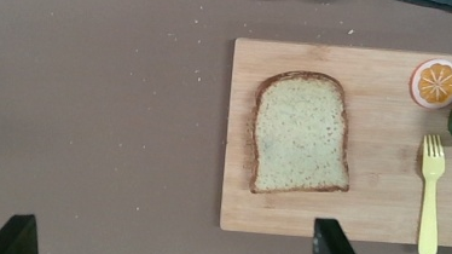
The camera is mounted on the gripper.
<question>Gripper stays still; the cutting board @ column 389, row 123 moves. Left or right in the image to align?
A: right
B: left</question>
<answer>B: left</answer>
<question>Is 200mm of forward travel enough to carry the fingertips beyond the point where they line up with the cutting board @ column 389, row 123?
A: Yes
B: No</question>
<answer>B: No</answer>
